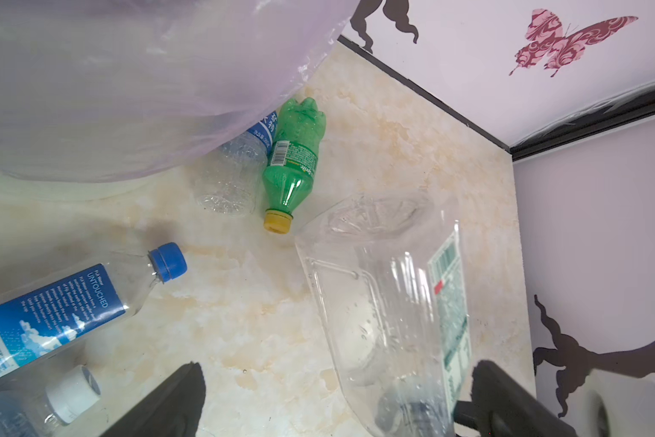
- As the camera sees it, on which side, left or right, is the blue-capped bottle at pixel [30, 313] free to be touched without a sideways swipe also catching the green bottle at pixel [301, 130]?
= left
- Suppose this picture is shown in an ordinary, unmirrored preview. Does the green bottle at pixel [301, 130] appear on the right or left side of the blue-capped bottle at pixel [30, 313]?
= right
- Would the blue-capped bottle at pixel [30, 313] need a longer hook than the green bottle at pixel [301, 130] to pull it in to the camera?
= no
